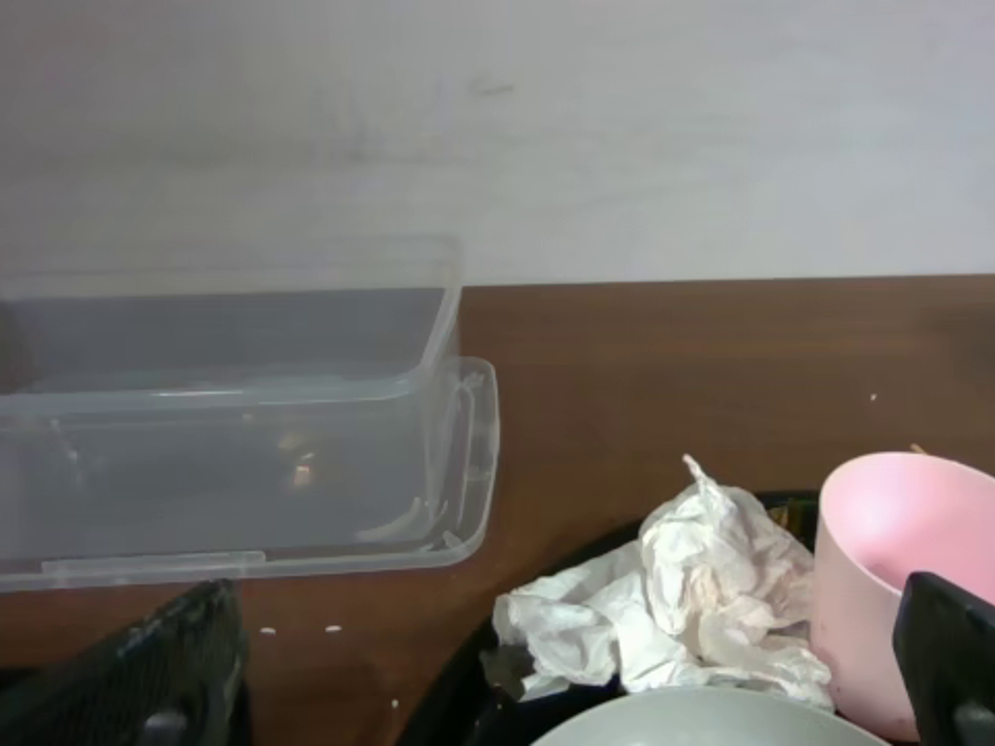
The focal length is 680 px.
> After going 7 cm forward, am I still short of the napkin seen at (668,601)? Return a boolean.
true
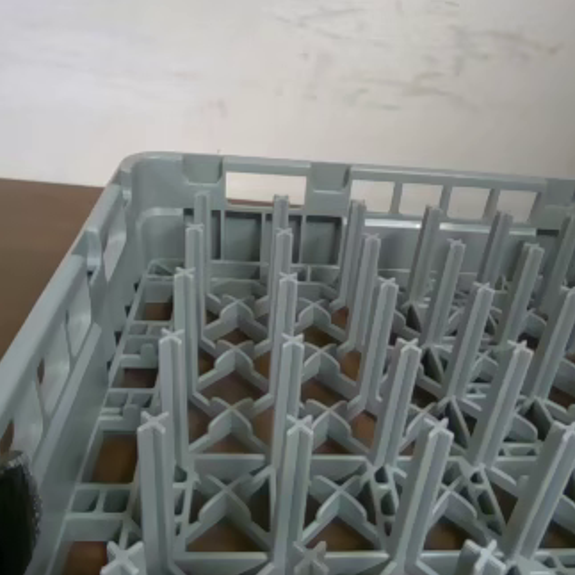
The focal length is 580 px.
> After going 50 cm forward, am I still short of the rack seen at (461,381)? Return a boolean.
false
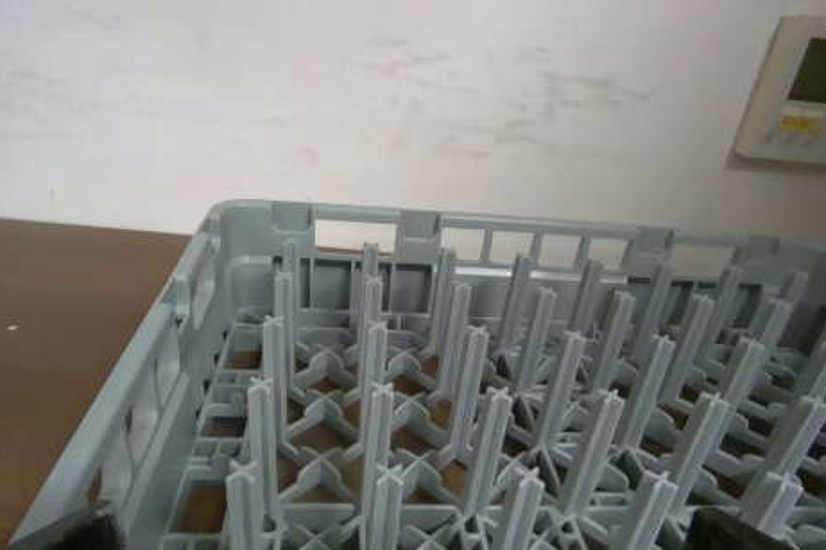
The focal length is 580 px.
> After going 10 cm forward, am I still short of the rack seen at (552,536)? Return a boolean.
true
